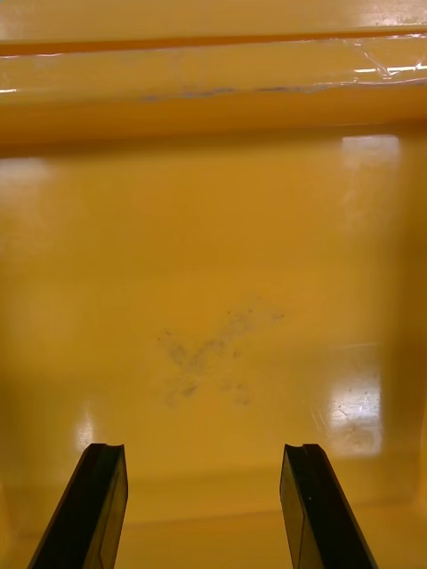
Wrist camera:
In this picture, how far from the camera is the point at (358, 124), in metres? roughly 0.194 metres
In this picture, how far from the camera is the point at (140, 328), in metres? roughly 0.218 metres
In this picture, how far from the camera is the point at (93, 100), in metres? roughly 0.127 metres
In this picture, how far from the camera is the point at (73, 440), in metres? roughly 0.237 metres
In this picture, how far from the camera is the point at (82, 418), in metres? roughly 0.232 metres
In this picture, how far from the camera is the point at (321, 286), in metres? roughly 0.218 metres
